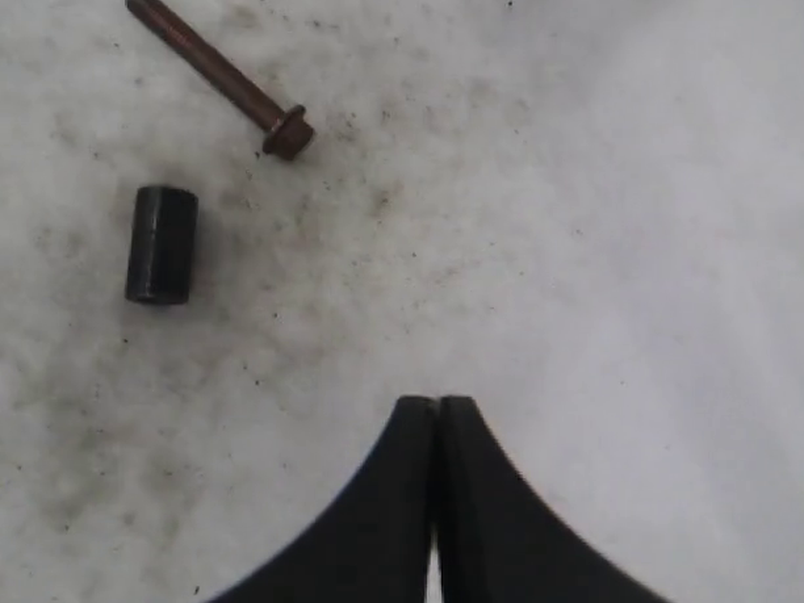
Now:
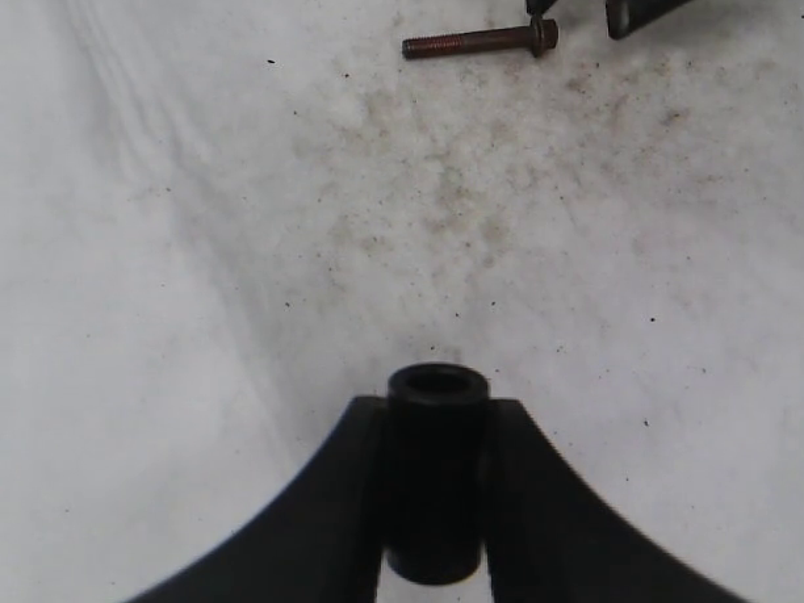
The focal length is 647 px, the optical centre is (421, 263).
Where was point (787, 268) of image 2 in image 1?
[616, 317]
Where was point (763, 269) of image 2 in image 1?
[588, 331]
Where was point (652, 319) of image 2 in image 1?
hidden
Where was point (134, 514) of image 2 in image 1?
out of view
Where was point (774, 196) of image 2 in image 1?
[581, 217]
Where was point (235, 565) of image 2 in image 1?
on the gripper
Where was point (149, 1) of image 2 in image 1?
out of view
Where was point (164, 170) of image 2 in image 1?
out of view
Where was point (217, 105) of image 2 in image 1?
out of view
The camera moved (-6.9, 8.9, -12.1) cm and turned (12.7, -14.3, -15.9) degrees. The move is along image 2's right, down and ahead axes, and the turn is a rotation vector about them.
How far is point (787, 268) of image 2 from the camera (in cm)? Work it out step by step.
Match in image 1: (616, 317)
Lens distortion: small
With the camera's turn undone = (616, 317) rotated by (-12.7, 14.3, 15.9) degrees = (778, 568)
Shift in y = 568 - 268 = 300 px
Pixels from centre = 568 - 263 = 305 px
Depth = (focal length * move down - pixels from centre * move ahead) / shift = (647 * 8.9 - 305 * (-12.1)) / 300 = (5758.3 - (-3690.5)) / 300 = 9448.8 / 300 = 31.5 cm
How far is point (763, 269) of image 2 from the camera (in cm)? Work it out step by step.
Match in image 1: (588, 331)
Lens distortion: small
With the camera's turn undone = (588, 331) rotated by (-12.7, 14.3, 15.9) degrees = (739, 573)
Shift in y = 573 - 269 = 304 px
Pixels from centre = 573 - 263 = 310 px
Depth = (focal length * move down - pixels from centre * move ahead) / shift = (647 * 8.9 - 310 * (-12.1)) / 304 = (5758.3 - (-3751)) / 304 = 9509.3 / 304 = 31.3 cm
